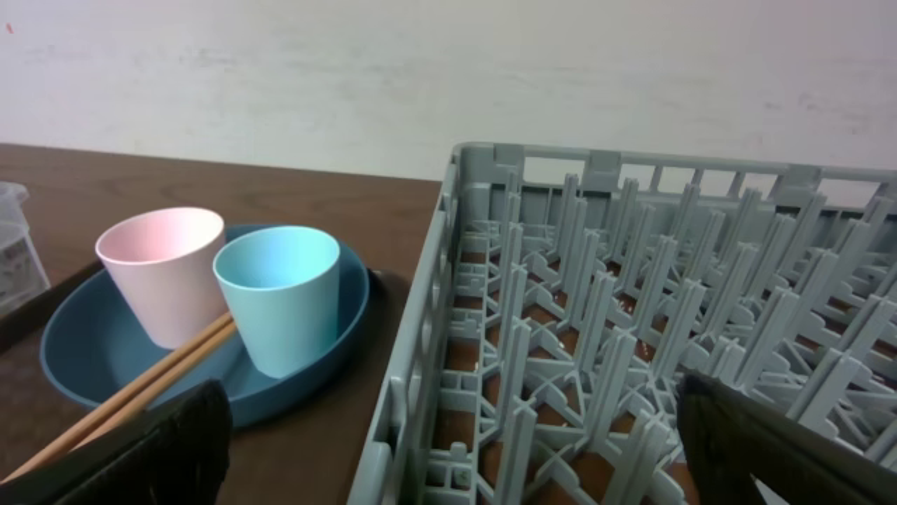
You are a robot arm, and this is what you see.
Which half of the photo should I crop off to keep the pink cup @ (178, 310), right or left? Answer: right
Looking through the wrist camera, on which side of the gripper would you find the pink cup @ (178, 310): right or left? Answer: left
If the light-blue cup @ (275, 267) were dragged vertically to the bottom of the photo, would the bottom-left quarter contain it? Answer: yes
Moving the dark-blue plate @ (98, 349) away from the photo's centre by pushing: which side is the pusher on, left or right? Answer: right
